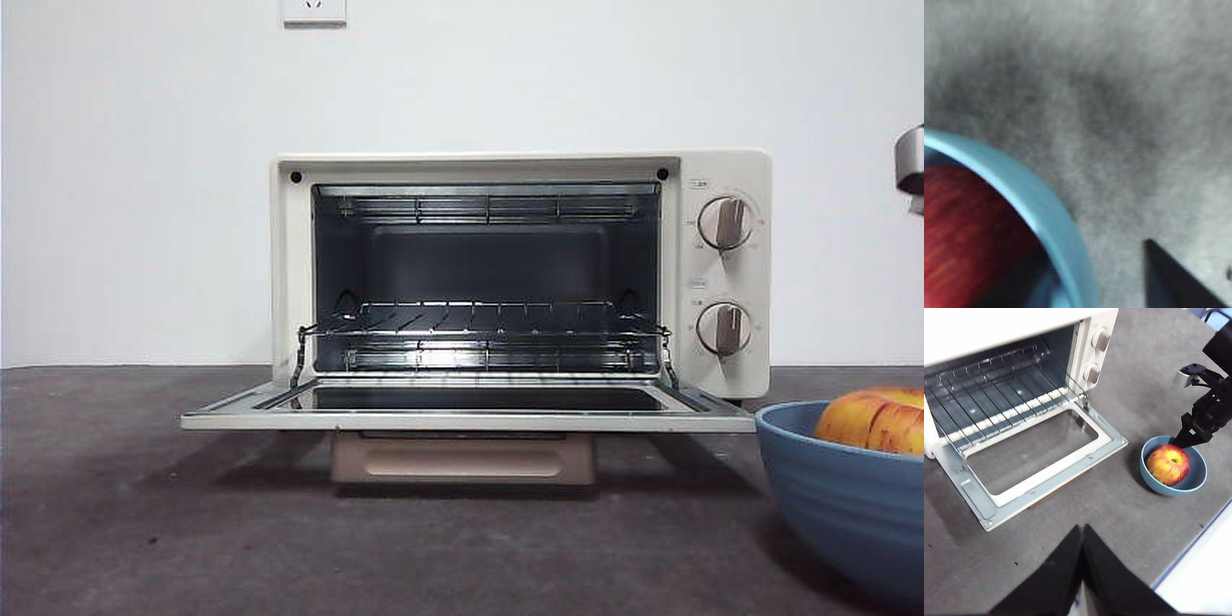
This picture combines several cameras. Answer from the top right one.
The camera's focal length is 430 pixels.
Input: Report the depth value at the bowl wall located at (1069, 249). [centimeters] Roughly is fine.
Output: 11 centimeters
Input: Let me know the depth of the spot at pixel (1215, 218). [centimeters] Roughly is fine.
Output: 15 centimeters
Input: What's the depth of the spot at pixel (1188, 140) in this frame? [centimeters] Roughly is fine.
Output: 15 centimeters
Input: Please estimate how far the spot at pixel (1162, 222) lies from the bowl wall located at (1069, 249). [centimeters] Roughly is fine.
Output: 5 centimeters
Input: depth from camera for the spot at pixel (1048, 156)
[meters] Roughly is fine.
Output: 0.16 meters
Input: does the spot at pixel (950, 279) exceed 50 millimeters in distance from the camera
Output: Yep
